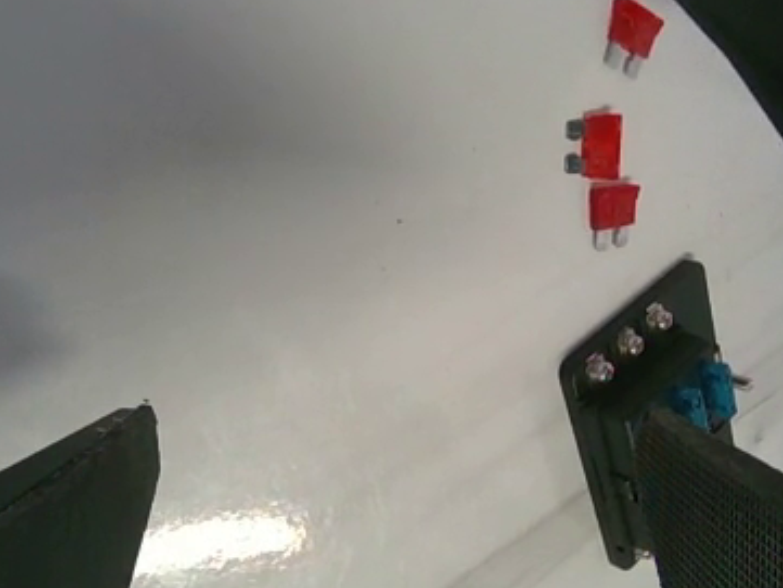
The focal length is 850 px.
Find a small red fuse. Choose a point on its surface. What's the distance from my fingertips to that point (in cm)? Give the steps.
Where the fingertips would meet: at (359, 418), depth ≈ 15.0 cm
Small red fuse: at (634, 29), depth ≈ 24.6 cm
Forward = object depth - fingertip depth = 24.6 - 15.0 = 9.6 cm
Right of the fingertips ≈ 7.6 cm
Down from the fingertips ≈ -10.1 cm
Straight-line distance = sqrt(forward^2 + right^2 + down^2) = sqrt(9.6^2 + 7.6^2 + (-10.1)^2) = 15.9 cm
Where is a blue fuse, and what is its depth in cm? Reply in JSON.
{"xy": [714, 376], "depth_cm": 26.3}
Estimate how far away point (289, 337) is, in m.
0.196
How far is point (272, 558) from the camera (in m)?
0.204
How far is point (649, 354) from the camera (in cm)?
26.5
